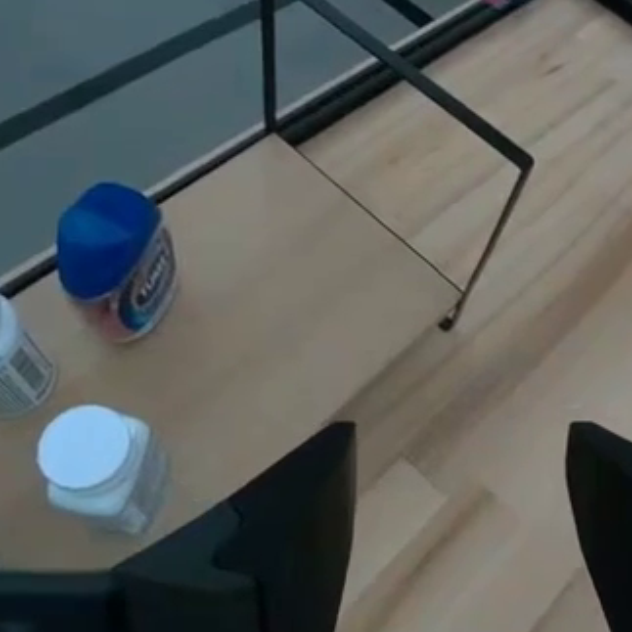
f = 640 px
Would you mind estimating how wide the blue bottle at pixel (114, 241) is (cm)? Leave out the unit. 6.1
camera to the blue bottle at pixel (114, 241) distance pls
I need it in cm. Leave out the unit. 32.7
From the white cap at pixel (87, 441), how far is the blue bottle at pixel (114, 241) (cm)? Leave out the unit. 10.6
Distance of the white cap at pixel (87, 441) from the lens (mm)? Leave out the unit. 286
